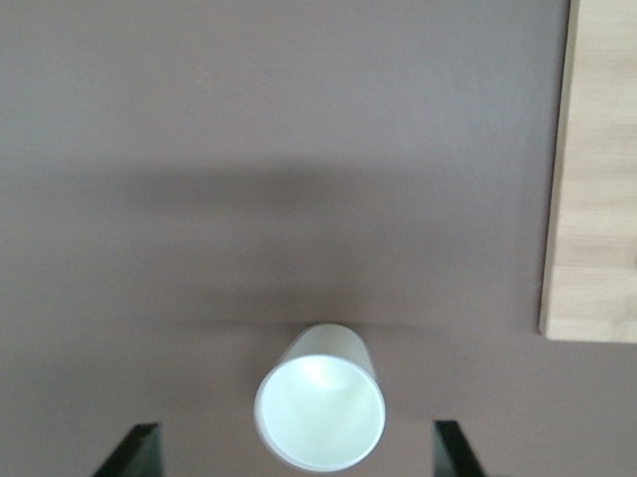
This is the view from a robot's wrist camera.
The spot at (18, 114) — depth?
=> approx. 35.8 centimeters
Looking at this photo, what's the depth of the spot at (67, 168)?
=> approx. 36.3 centimeters
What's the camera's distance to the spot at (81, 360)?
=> approx. 39.2 centimeters
